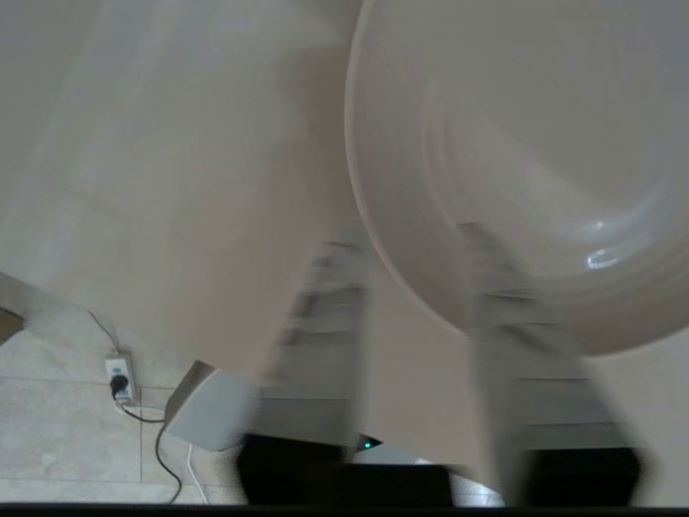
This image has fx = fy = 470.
[request] Not the pixel distance, the real one: how far is the point at (x=265, y=104) from the point at (x=494, y=124)? Report lengths in cm.
[reply] 9
[request] Please determine how far apart the point at (x=207, y=383) and the point at (x=198, y=268) are. Report lengths in cm.
[reply] 81
[request] Is the point at (x=265, y=104) at less than 30 cm from the camera? Write 1 for yes and 0 for no.
[reply] 1
[request] Which is farther away in this picture, the point at (x=494, y=124) or the point at (x=207, y=383)?
[reply] point at (x=207, y=383)
[request] Is the separation between the point at (x=187, y=89) and the camera under 10 cm? Write 1 for yes and 0 for no.
[reply] 0
